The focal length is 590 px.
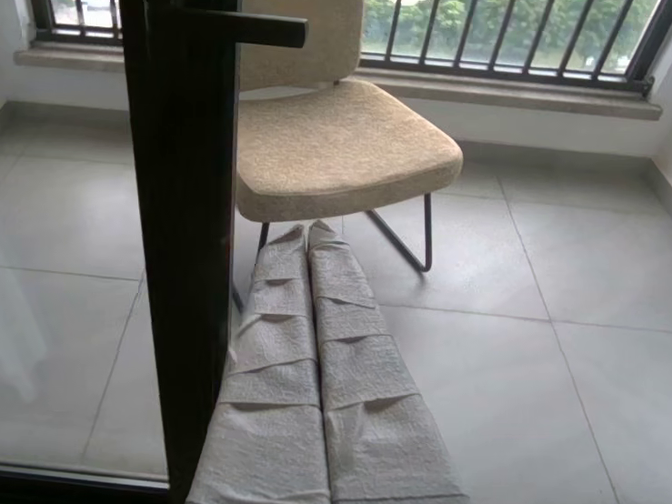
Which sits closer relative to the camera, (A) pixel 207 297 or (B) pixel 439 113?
(A) pixel 207 297

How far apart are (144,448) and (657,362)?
133.7 cm

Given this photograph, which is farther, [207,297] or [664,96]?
[664,96]

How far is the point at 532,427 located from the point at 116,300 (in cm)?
110.0

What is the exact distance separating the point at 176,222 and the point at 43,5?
5.994ft

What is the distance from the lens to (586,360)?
1.606 metres

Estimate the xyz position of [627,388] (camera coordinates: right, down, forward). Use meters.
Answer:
(0.725, 0.347, 1.557)

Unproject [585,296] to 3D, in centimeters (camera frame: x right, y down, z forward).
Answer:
(71.1, 13.3, 179.5)

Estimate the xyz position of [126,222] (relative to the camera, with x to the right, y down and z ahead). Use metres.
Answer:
(-0.658, -0.090, 1.750)

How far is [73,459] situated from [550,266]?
1456 millimetres

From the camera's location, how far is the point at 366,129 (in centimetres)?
161.3

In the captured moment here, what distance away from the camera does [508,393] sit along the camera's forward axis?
58.26 inches

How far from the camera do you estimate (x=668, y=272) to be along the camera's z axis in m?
1.922

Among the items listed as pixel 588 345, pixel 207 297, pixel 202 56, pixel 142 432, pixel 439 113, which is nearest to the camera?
pixel 202 56

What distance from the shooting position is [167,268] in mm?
625

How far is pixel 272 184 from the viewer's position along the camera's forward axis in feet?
4.395

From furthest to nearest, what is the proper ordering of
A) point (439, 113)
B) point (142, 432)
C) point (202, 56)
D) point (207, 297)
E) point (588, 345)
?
point (439, 113) → point (588, 345) → point (142, 432) → point (207, 297) → point (202, 56)

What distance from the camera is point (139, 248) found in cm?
168.5

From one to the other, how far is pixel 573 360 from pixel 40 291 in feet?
4.737

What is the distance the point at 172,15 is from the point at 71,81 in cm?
184.5

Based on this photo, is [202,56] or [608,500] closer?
[202,56]

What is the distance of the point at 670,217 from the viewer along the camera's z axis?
2160 millimetres

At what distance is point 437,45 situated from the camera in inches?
84.29
